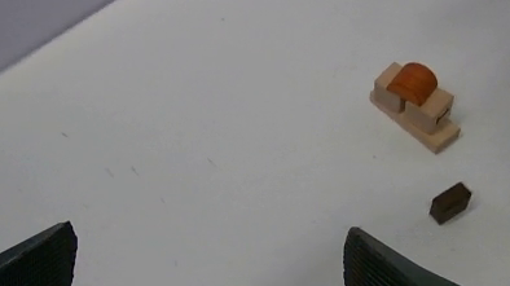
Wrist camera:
Looking at the image, the small tower is positioned relative to the dark cube at 449,203 in this vertical direction: up.
to get centred horizontally in the frame, the small tower needs to go left.
to get centred horizontally in the frame, the dark cube at 449,203 needs to go left.
